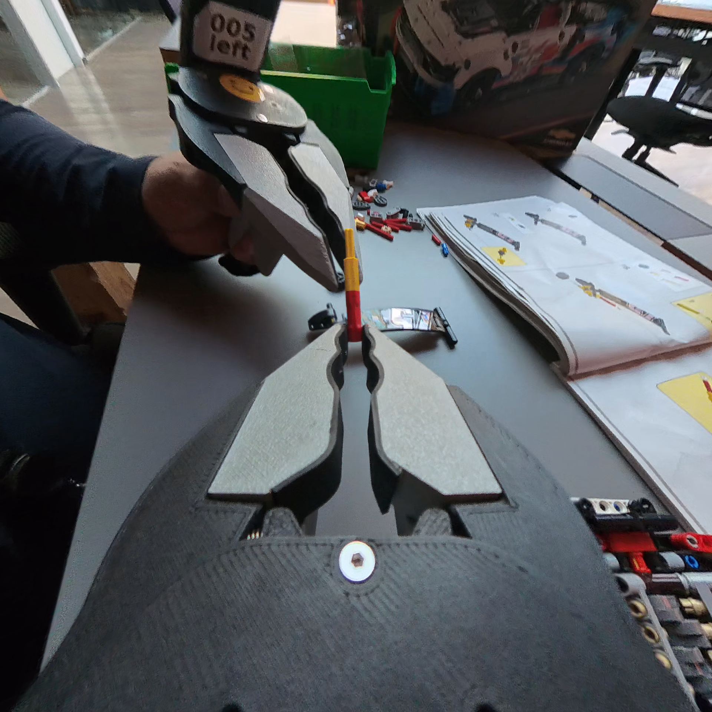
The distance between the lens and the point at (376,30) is 50.0 centimeters.
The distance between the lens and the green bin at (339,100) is 37.7 centimeters.
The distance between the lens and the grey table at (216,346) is 23.7 centimeters.
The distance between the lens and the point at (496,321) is 26.9 centimeters.
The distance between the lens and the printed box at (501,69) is 49.2 centimeters.
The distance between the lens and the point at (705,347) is 25.5 centimeters.
